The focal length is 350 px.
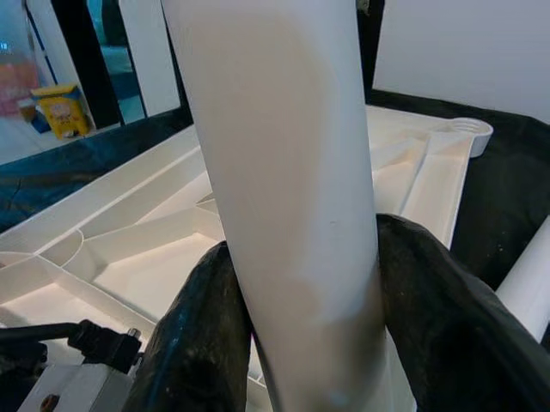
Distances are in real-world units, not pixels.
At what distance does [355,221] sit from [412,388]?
0.035 meters

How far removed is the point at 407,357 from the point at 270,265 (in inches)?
1.27

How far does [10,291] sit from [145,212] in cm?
12.2

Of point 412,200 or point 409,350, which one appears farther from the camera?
point 412,200

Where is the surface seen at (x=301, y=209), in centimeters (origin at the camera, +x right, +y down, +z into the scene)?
(0.5, 0.2, 6.4)

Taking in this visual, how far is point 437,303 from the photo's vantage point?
0.198 ft

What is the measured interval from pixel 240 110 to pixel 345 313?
4.5cm

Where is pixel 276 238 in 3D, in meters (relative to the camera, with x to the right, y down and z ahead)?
(0.000, 0.007, 0.065)

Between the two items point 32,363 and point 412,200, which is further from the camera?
point 412,200

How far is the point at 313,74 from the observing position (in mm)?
60

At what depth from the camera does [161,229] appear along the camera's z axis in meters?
0.306

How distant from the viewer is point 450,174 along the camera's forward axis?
412 millimetres

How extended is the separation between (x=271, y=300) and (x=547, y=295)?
299mm

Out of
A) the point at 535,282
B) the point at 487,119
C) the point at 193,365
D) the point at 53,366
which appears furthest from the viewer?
the point at 487,119

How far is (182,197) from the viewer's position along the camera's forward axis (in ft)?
1.190

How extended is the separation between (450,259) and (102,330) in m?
0.140

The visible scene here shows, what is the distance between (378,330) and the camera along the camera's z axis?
7.7 centimetres

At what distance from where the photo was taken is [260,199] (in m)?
0.064

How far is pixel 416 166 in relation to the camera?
42.2cm

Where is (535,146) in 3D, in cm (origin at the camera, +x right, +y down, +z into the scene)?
(37.6, -7.9, 49.6)

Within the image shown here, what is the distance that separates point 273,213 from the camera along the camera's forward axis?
6.4 cm

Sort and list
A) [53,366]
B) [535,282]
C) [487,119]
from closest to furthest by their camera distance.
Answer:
[53,366], [535,282], [487,119]

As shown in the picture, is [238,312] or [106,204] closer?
[238,312]
